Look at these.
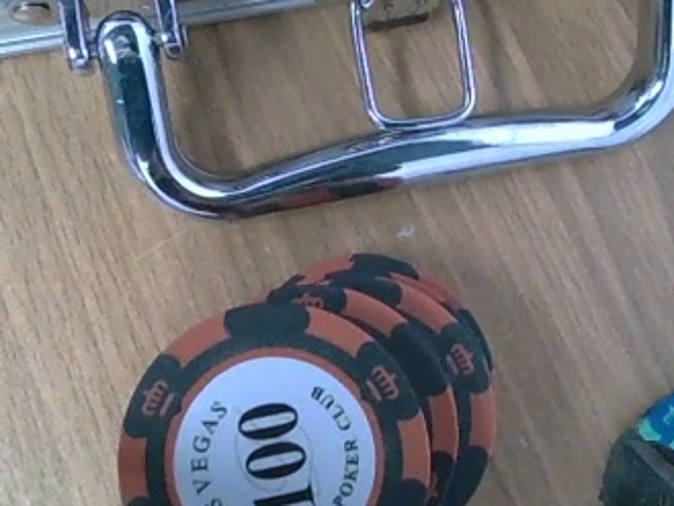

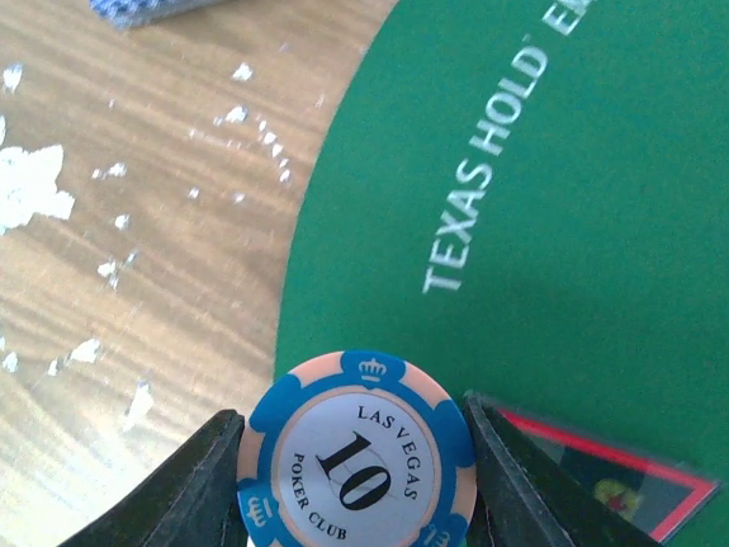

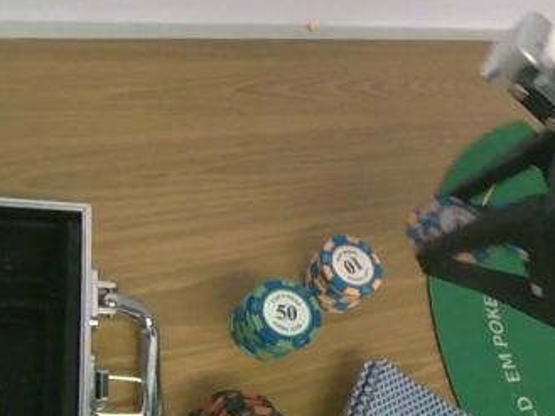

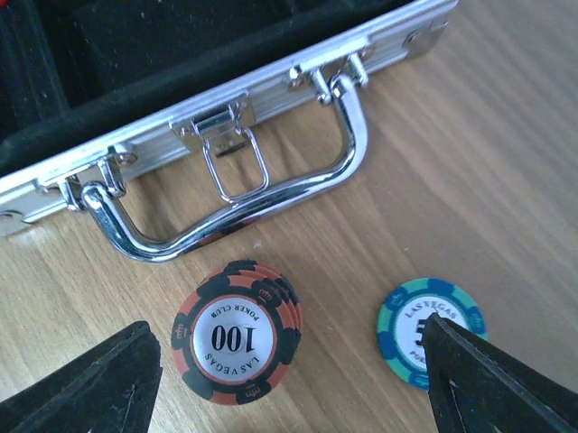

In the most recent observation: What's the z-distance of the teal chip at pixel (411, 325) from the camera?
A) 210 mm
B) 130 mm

B

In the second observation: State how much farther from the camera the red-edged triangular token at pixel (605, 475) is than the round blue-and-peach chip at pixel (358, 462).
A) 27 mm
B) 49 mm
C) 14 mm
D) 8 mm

B

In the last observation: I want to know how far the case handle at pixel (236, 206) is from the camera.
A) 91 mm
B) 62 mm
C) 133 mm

C

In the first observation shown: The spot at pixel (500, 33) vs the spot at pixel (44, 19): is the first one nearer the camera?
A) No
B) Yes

A

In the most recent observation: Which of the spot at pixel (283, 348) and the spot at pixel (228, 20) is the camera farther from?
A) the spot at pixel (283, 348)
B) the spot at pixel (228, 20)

B

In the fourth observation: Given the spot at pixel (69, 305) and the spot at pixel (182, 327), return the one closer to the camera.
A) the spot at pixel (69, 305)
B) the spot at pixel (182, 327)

B

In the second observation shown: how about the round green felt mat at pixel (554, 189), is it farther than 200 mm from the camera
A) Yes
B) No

B

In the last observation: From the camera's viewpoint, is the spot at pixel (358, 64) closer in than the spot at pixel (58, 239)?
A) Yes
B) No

A

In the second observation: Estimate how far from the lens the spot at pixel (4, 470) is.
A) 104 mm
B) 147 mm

B

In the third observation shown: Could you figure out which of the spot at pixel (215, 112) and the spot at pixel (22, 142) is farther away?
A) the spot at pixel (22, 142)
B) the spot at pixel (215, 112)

B

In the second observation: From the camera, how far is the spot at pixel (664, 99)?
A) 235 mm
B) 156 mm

B

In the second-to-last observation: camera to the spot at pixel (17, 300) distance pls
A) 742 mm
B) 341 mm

B

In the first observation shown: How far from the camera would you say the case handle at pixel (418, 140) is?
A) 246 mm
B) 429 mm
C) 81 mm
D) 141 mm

D

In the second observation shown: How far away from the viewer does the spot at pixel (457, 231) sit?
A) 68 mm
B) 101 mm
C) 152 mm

C

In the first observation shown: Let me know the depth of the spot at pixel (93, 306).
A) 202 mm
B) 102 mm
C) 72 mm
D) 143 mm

D

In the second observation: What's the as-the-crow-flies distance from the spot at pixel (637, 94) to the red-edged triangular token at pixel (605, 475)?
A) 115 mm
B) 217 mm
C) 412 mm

A

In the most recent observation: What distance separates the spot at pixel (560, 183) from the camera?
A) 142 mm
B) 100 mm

A

